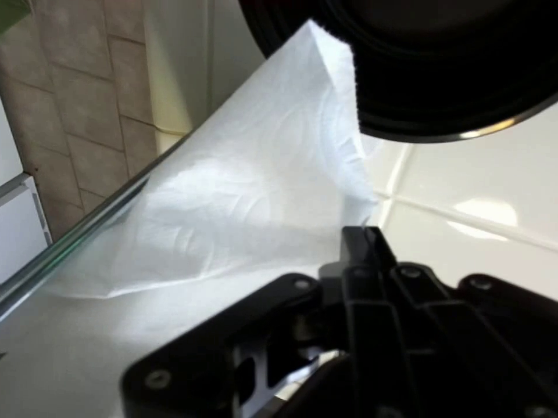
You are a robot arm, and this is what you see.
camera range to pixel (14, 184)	2.042 meters
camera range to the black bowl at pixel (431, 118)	0.238 meters
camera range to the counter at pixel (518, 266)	0.317 meters
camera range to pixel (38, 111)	1.839 meters
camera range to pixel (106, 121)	1.722 meters
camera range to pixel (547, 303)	0.111 meters
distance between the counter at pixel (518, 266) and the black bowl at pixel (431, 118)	0.155 meters
